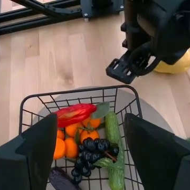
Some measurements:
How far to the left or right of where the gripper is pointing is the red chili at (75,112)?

Left 0.2 cm.

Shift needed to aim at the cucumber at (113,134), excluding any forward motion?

Right 8.2 cm and down 15.6 cm.

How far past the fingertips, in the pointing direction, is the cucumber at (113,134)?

22.1 cm.

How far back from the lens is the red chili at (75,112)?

35.7 cm.

